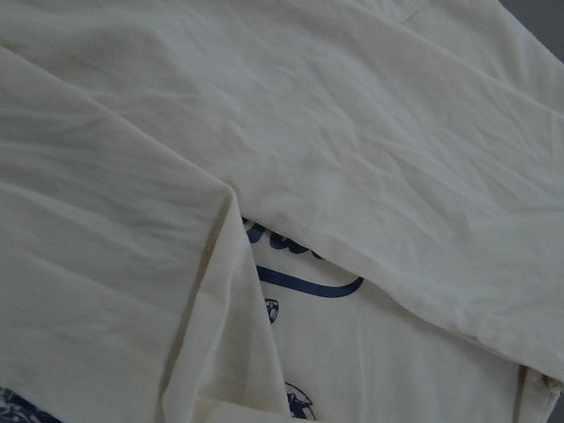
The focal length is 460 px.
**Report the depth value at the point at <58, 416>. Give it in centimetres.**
16.8

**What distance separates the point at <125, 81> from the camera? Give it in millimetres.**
199

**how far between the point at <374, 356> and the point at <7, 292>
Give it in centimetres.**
15.4

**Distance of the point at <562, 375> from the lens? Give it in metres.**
0.219

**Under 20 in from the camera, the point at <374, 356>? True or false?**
True

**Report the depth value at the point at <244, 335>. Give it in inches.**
7.6

